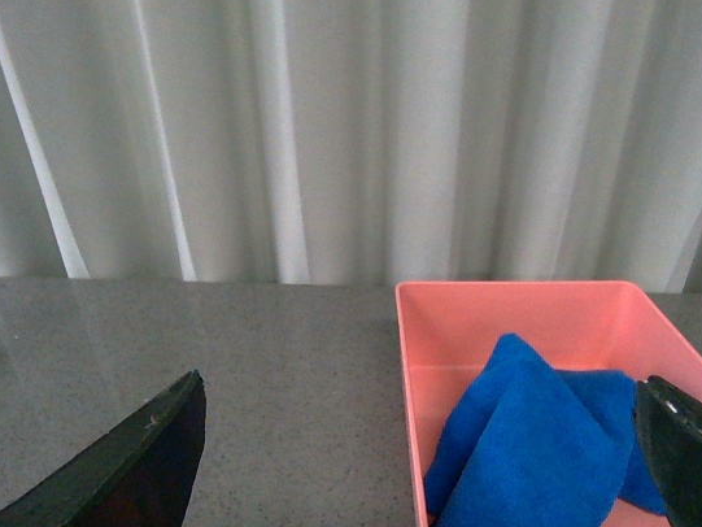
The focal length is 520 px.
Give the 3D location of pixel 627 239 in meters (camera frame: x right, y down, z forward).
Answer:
(0.370, -0.032, 0.676)

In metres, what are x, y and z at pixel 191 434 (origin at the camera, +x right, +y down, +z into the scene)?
(-0.029, 0.031, 0.095)

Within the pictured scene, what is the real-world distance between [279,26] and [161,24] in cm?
13.1

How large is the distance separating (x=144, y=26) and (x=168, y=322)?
1.118 feet

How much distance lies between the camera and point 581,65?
539mm

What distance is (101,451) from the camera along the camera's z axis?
7.7cm

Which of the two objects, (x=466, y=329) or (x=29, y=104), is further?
(x=29, y=104)

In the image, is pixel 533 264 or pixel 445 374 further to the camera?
pixel 533 264

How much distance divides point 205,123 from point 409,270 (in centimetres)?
32.3

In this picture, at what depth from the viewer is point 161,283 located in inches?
29.07

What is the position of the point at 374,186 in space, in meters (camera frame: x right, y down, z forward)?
(0.031, -0.101, 0.683)

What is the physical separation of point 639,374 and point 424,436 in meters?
0.215

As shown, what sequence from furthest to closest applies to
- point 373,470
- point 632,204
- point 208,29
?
point 632,204
point 208,29
point 373,470

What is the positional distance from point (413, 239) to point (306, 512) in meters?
0.379

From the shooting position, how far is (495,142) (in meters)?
0.629

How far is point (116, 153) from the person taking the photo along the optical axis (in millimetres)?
691

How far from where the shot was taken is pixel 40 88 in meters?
0.621

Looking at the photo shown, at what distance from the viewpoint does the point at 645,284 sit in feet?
2.256

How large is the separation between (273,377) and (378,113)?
336 mm

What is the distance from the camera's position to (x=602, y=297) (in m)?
0.514

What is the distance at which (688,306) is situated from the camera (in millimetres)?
658

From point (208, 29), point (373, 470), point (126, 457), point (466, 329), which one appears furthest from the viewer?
point (208, 29)

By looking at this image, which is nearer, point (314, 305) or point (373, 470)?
point (373, 470)
